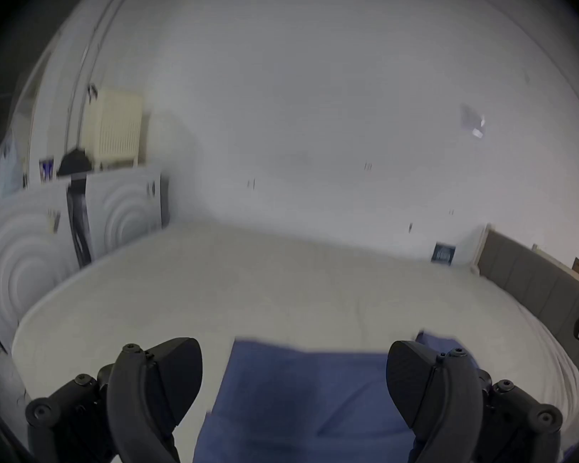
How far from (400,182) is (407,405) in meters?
1.184

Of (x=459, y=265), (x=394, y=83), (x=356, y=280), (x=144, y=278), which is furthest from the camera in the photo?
(x=459, y=265)

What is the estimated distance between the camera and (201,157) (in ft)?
3.816

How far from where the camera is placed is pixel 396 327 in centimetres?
49.1

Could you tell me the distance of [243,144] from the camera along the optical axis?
3.630 ft

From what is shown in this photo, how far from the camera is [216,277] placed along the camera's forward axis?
0.628m

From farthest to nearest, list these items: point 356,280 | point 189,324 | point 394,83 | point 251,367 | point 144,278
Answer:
point 394,83 → point 356,280 → point 144,278 → point 189,324 → point 251,367

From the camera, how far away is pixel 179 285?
21.92 inches

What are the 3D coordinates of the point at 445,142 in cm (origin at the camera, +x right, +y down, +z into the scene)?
(92.2, -55.2, 90.4)

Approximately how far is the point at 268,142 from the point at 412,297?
1044mm

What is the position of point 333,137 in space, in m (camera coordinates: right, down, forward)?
(0.236, -0.517, 1.023)

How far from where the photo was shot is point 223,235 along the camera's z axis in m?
1.011

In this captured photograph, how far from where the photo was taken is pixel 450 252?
1.067m

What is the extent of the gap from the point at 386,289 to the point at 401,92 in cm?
107.4

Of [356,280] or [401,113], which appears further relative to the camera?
[401,113]

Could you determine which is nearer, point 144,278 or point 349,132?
point 144,278

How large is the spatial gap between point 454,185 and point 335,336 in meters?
1.179

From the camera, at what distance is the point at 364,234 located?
113.8cm

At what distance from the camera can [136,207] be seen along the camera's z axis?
3.059 ft

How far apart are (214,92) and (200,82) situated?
154mm

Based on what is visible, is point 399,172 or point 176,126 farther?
point 176,126

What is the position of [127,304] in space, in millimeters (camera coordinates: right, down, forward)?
(-455, 193, 422)

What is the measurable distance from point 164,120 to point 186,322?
1.378m
